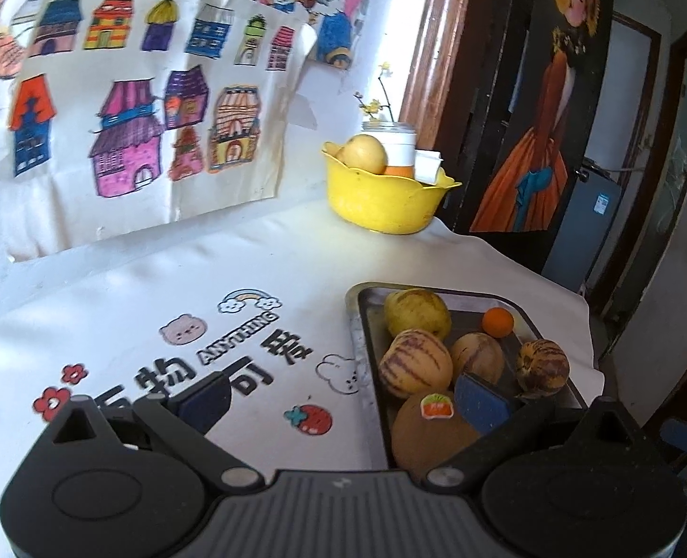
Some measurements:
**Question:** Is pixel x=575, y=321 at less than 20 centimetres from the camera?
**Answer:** no

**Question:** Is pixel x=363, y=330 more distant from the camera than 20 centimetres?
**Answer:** yes

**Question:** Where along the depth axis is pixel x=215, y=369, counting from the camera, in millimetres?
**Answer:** 234 millimetres

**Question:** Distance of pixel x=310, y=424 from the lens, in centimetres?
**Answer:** 21 centimetres

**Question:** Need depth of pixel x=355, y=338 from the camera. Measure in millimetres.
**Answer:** 280 millimetres

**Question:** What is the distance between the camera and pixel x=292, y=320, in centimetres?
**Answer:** 30 centimetres

